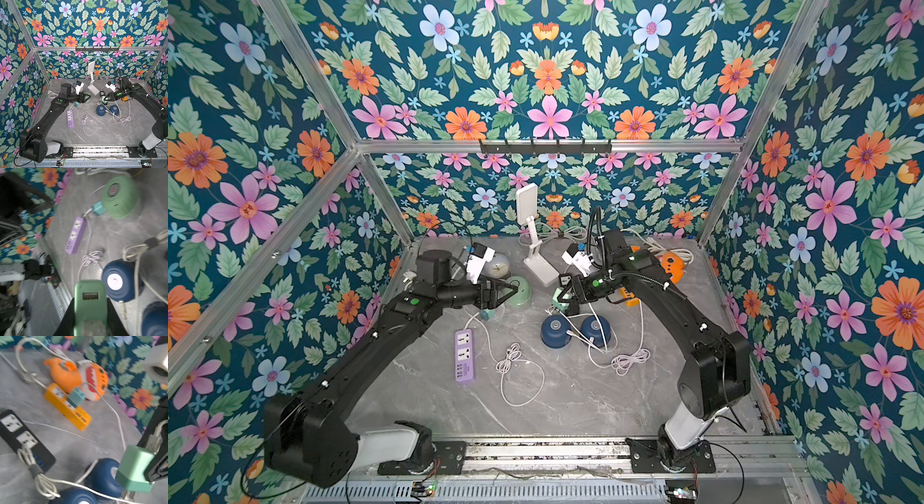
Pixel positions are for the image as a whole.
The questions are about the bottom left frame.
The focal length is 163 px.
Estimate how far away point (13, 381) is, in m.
0.468
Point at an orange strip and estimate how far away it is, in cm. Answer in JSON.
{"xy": [67, 410], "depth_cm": 49.6}
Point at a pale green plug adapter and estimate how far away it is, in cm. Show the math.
Pixel: (135, 472)
Endpoints: (131, 491), (142, 448)
Apparent size = √((142 - 131)² + (491 - 448)²) = 44 px
Actual size ≈ 4.4 cm
Distance = focal length · actual size / apparent size = 163 · 4.4 / 44 = 16.3 cm
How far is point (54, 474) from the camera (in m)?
0.395
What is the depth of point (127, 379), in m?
0.738
